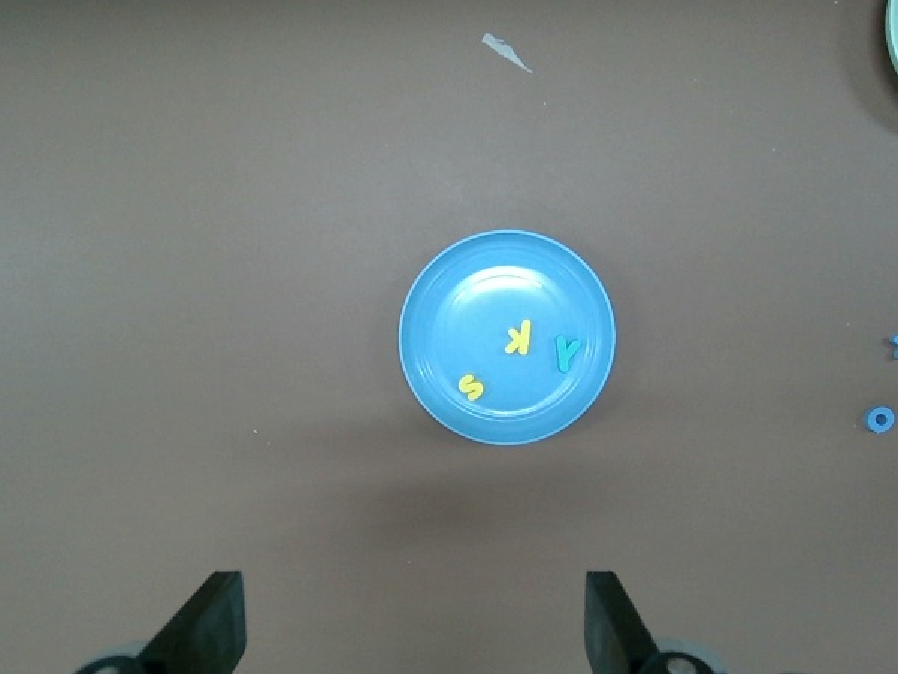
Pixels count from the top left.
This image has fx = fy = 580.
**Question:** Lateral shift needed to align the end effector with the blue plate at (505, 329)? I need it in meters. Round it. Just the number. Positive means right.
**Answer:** 0.06

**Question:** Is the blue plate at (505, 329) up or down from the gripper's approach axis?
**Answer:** up

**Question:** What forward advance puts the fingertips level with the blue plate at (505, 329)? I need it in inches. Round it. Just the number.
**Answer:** 15

